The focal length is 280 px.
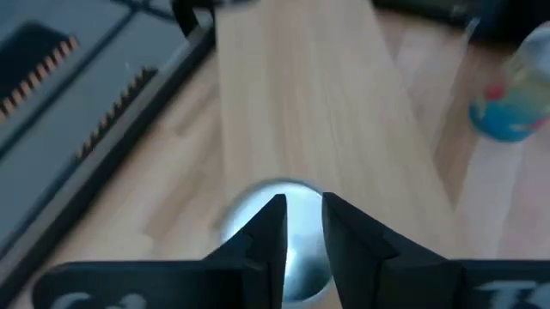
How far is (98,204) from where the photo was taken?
328 millimetres

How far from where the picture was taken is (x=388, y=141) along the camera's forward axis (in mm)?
269

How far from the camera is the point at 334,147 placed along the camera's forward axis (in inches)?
10.77

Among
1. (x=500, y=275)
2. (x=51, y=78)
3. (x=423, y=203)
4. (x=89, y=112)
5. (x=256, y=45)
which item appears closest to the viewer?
(x=500, y=275)

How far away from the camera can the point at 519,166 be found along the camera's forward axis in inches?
11.41

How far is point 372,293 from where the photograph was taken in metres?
0.06

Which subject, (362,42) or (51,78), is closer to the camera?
(362,42)

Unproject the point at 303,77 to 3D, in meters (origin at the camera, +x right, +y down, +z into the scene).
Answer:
(0.029, -0.090, 0.313)

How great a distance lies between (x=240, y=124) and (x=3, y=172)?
1.70m

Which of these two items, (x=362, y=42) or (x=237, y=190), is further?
(x=362, y=42)

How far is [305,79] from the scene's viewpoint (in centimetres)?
31.2

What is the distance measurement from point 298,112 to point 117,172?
0.23 meters

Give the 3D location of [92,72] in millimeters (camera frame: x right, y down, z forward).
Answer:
(-1047, -480, 1557)

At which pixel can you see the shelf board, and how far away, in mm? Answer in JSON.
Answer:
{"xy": [301, 103], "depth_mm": 300}

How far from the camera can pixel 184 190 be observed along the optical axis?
1.061ft

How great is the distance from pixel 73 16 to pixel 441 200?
2.32m

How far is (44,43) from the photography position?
5.608ft

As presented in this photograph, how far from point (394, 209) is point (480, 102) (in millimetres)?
168
